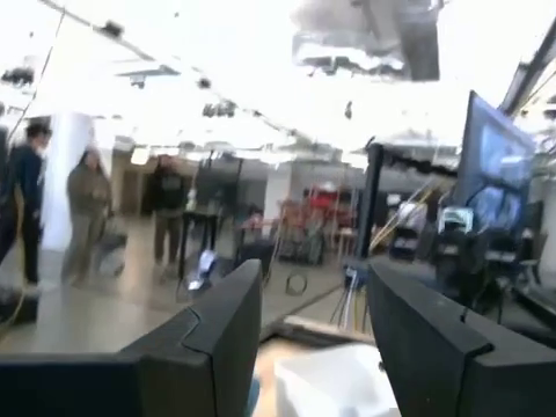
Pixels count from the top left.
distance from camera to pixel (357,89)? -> Looks like 4974 mm.
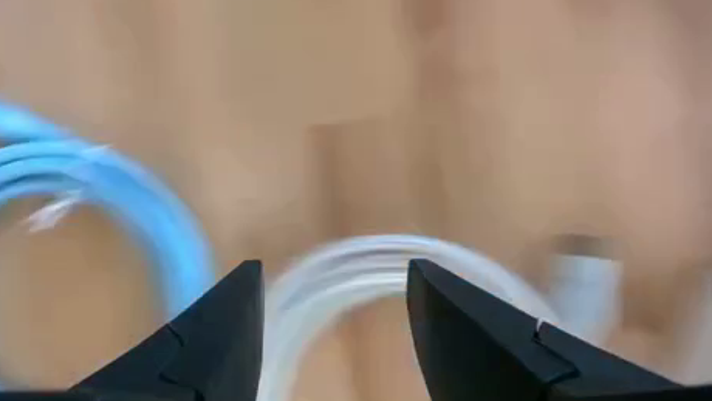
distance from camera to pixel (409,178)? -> Looks like 217 mm.
